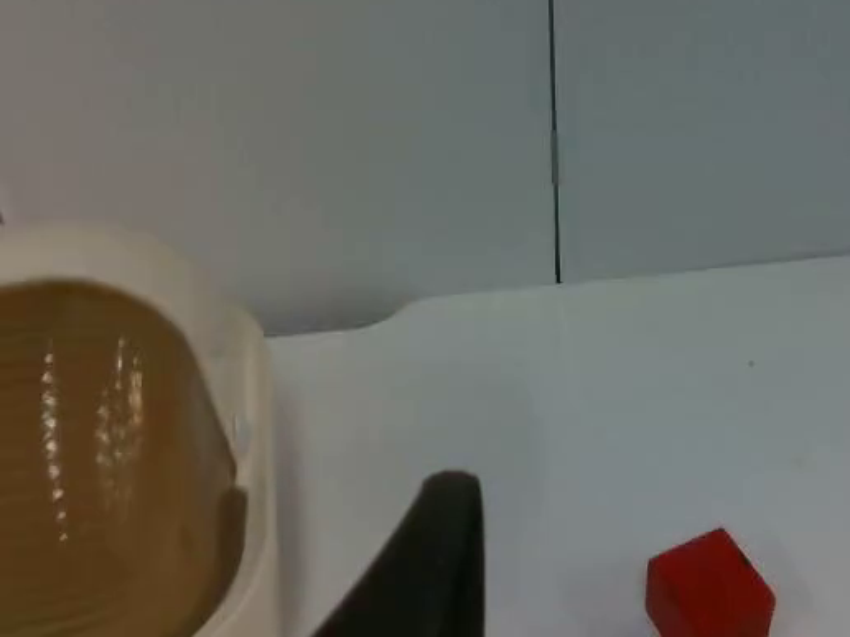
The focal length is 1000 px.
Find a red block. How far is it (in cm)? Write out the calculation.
Pixel: (707, 585)
Edges: (646, 582), (765, 582)
Size in pixels = 765 - 646 = 119 px
Real size ≈ 6.5 cm
Distance from the camera = focal length × real size / size in pixels = 1000 × 6.5 / 119 = 54.6 cm
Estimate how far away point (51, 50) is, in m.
0.643
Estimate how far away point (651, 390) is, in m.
0.722
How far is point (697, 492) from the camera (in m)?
0.647
